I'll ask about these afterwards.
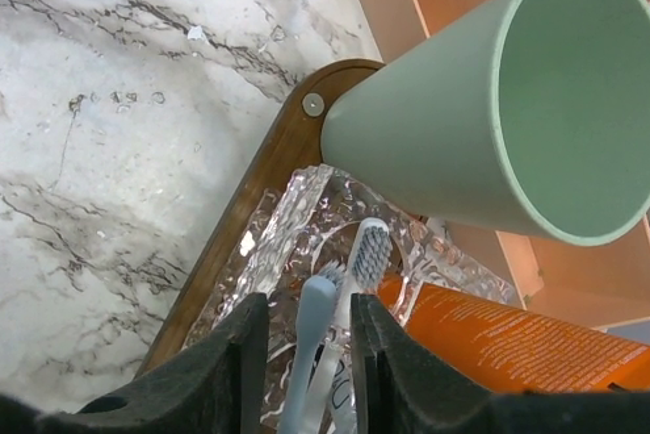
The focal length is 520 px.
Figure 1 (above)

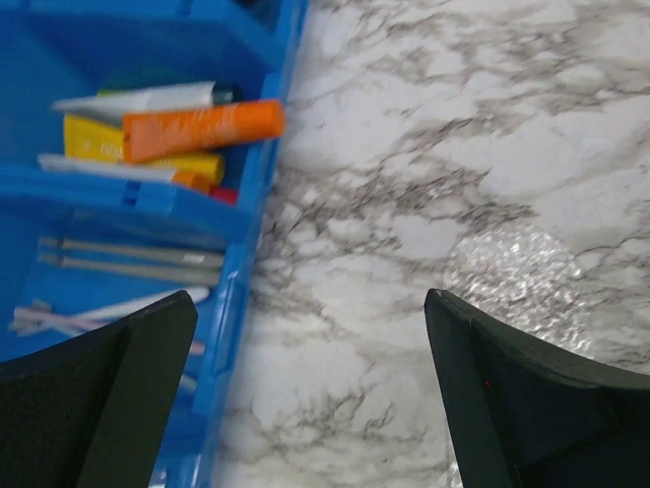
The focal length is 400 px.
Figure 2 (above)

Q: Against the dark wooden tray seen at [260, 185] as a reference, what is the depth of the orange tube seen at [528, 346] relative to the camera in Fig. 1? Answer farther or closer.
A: closer
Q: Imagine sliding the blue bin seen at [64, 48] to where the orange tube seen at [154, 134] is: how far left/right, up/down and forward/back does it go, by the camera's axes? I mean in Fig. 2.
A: 0.091m to the right, 0.084m down and 0.020m back
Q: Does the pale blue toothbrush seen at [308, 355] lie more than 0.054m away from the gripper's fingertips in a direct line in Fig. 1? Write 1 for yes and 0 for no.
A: 0
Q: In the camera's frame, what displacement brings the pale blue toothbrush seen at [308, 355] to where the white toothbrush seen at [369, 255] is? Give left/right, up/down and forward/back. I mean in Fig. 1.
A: 0.020m to the right, 0.032m up and 0.001m forward
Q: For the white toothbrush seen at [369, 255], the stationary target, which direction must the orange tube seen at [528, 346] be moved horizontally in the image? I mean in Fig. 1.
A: left
